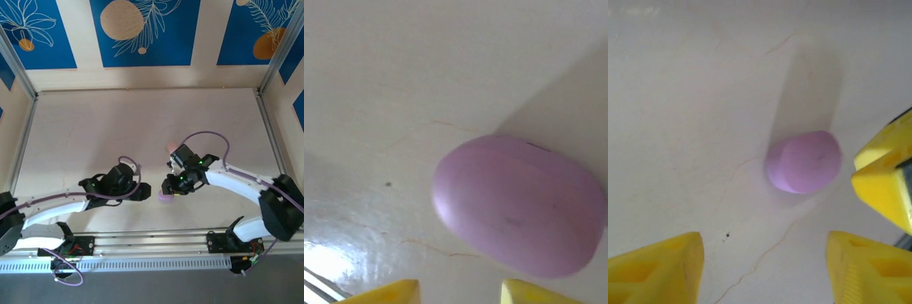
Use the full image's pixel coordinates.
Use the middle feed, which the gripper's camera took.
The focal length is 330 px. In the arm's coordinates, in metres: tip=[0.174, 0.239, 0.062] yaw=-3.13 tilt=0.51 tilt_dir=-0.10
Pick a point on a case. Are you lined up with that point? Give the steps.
Case: pixel (519, 206)
Spot straight below the gripper: (498, 247)
Gap right in the image ≈ 0.006 m
Gap up in the image ≈ 0.018 m
Image right, in the arm's axes = (cos(yaw), sin(yaw)) = (cos(-3.13), sin(-3.13)) = (-1.000, -0.012)
Image up, in the arm's axes = (-sin(yaw), cos(yaw)) = (0.012, -1.000)
Move = gap right × image right + gap up × image up = 0.006 × (-1.000, -0.012) + 0.018 × (0.012, -1.000) = (-0.006, -0.018) m
New position = tip + move = (0.174, 0.239) + (-0.006, -0.018) = (0.168, 0.221) m
Distance to move = √((-0.006)² + (-0.018)²) = 0.019 m
Lined up (within 0.02 m)? 0.019 < 0.02, so yes
